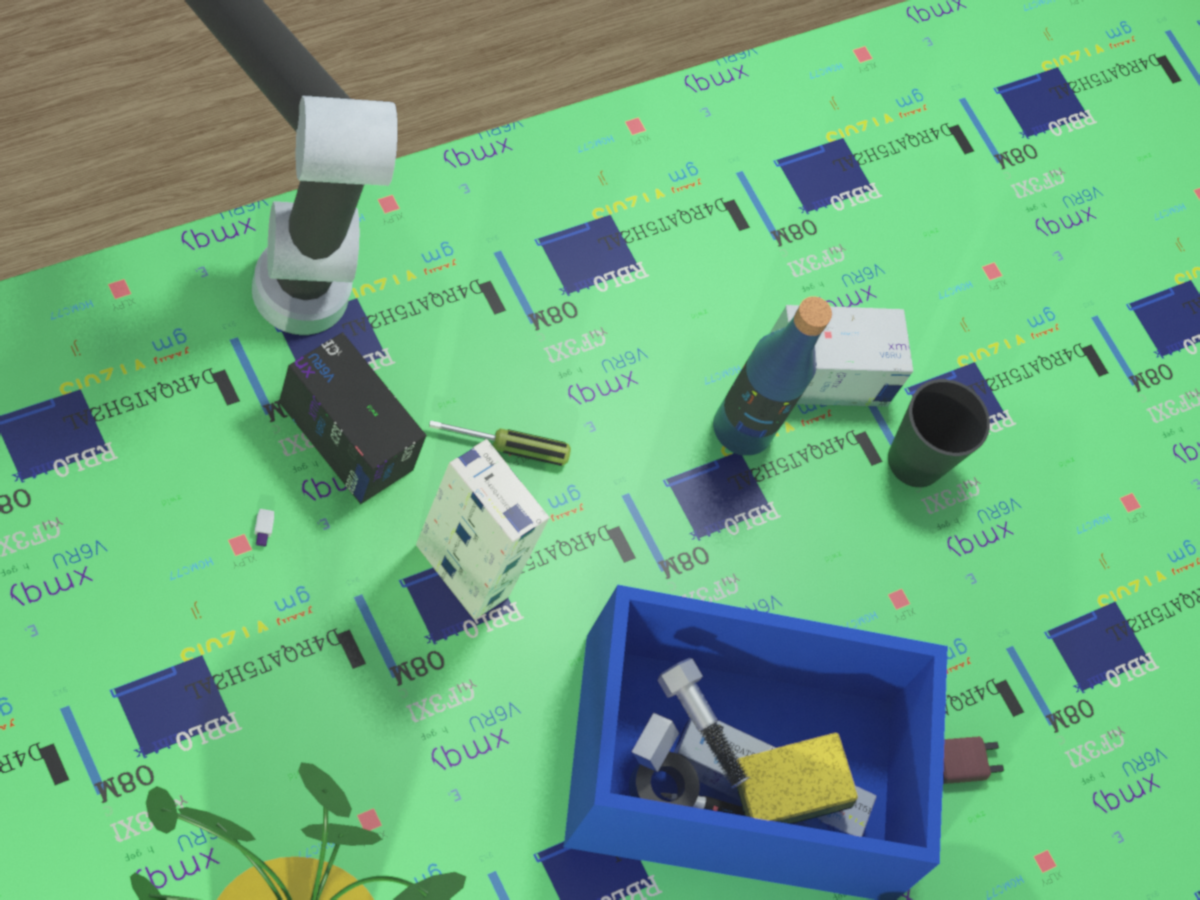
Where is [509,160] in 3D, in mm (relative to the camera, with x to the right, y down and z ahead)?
(-89, -284, 2490)

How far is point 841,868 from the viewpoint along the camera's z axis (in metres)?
2.17

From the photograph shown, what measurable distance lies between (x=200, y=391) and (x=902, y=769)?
71.8 cm

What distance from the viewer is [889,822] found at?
225.8 centimetres

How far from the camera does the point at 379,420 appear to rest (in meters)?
2.25

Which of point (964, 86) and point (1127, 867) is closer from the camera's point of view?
point (1127, 867)

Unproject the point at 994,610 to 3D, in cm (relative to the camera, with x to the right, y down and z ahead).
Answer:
(37.2, 15.1, 239.4)

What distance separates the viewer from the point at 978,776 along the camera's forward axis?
2.30 m

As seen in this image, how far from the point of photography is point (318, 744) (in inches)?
86.03

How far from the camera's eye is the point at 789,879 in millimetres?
2213

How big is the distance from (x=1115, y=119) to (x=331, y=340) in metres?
0.92

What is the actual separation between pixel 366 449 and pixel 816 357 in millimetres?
443

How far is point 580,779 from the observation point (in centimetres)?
217.7

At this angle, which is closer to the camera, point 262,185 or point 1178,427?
point 1178,427

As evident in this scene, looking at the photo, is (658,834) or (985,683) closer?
(658,834)

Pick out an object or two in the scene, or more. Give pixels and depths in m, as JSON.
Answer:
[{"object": "screwdriver", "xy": [518, 443], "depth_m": 2.332}, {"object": "block", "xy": [655, 742], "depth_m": 2.175}]

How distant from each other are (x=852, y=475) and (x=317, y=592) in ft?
1.75

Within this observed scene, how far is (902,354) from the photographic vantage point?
2404mm
